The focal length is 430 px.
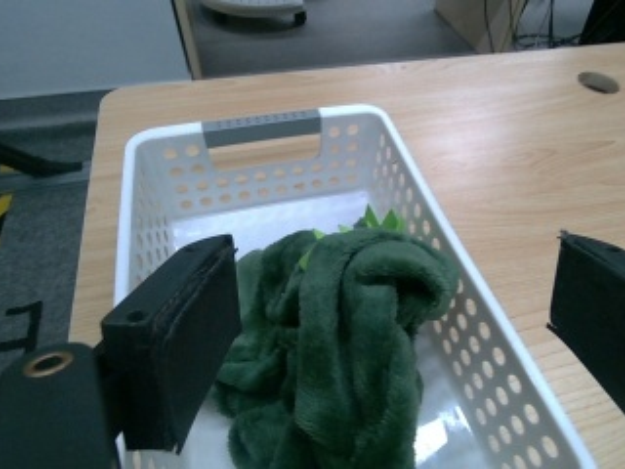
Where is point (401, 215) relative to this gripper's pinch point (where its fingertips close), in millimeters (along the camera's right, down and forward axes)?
(40, -20, 168)

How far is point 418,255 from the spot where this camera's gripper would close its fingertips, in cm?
7.5

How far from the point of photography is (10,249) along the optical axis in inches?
42.45

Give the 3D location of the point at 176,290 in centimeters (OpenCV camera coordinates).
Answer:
(-2.3, 0.9, 7.5)

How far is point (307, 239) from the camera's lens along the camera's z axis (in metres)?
0.238

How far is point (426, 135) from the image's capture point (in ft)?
1.316

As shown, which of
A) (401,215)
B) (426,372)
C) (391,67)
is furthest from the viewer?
(391,67)

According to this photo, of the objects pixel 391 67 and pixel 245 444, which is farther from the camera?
pixel 391 67

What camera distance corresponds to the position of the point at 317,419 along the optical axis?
160mm

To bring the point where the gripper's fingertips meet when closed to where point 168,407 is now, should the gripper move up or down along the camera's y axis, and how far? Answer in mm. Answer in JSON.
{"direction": "down", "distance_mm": 20}

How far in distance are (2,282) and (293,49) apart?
120.8 cm

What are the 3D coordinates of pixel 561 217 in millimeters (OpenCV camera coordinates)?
(206, -14, 332)

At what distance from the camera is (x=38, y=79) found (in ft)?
4.335

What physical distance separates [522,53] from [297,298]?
19.11 inches

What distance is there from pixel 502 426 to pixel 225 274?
0.178m

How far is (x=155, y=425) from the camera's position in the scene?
0.069 meters

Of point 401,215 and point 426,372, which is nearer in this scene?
point 426,372

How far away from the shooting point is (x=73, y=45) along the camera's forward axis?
1.270 meters

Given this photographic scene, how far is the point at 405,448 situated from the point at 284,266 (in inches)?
4.45

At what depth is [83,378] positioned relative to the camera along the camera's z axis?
60 mm

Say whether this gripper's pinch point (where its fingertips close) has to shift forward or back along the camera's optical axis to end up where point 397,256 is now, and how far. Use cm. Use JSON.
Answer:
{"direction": "forward", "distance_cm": 6.5}

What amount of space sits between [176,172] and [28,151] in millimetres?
1238

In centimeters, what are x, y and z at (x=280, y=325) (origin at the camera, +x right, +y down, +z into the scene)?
(-1.5, 4.5, 21.4)

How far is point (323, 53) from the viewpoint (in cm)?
163.4

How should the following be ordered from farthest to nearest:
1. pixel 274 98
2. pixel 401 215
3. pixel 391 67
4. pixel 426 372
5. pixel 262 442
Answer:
pixel 391 67 > pixel 274 98 > pixel 401 215 > pixel 426 372 > pixel 262 442

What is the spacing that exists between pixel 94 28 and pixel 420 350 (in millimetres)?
1362

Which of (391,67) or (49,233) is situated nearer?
(391,67)
